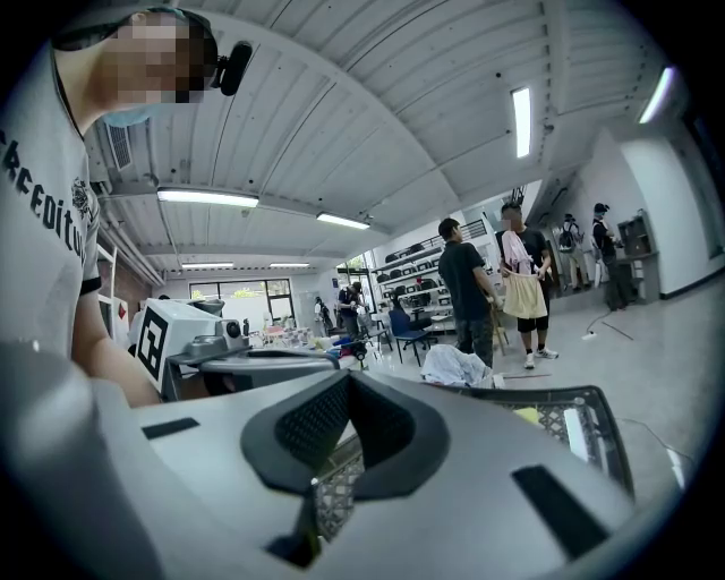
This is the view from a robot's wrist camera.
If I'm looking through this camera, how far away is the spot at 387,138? 1.6 m
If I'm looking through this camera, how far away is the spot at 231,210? 2.2 m
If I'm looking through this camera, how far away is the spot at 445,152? 1.9 m
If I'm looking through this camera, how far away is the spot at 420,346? 2.9 m
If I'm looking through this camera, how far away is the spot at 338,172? 2.1 m
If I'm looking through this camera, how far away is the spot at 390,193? 2.8 m
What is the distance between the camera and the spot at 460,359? 1.1 m
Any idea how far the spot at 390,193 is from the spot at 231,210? 2.7 m
